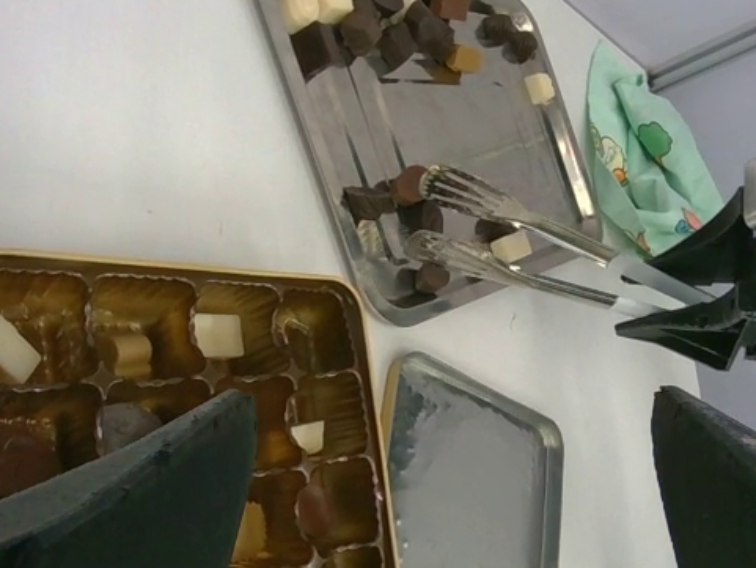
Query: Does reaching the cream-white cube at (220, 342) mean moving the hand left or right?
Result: left
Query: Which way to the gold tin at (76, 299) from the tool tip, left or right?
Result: left
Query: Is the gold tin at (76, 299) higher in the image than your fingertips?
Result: yes
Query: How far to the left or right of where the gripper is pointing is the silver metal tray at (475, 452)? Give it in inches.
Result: right 0.5 in
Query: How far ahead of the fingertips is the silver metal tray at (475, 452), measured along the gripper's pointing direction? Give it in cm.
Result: 14.7 cm
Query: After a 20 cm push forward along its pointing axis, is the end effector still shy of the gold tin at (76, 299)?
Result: no
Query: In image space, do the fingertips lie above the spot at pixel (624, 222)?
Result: no
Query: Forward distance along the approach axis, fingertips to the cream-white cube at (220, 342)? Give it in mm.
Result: 112 mm
